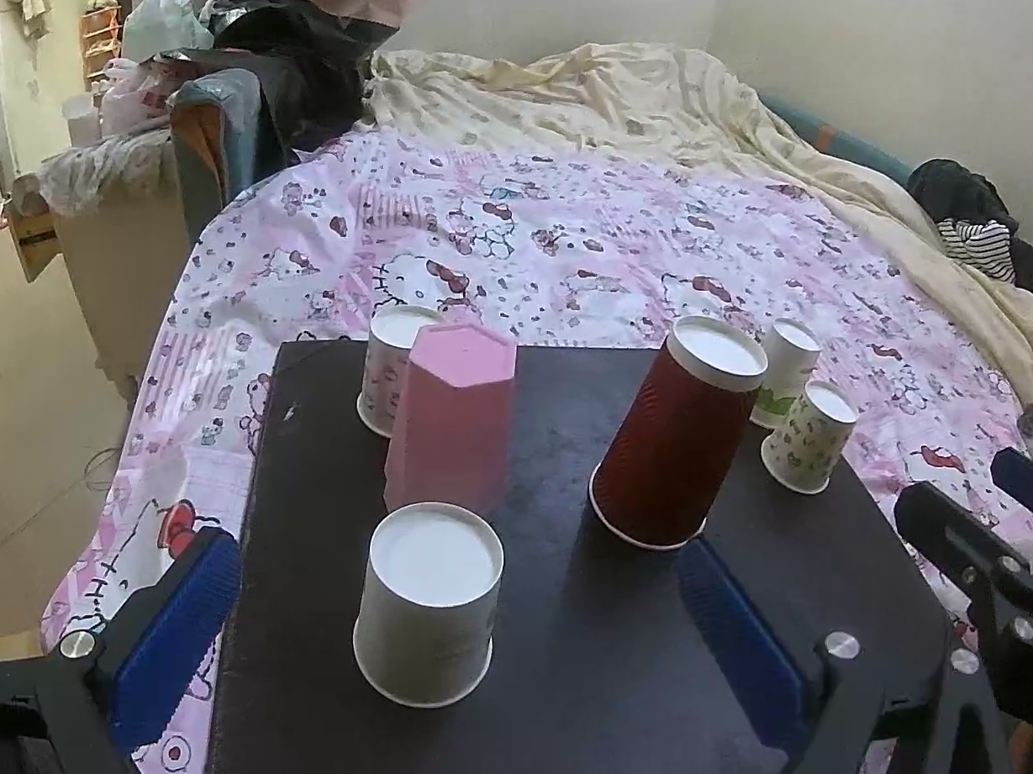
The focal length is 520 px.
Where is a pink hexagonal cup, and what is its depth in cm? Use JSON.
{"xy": [452, 428], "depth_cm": 22.9}
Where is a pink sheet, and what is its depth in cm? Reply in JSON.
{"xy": [536, 246], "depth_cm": 62.6}
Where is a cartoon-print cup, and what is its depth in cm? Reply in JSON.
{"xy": [802, 450], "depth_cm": 33.0}
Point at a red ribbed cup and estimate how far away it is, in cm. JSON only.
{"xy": [657, 481], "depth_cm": 27.7}
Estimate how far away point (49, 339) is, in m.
1.202
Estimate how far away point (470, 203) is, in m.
0.678
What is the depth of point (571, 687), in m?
0.226
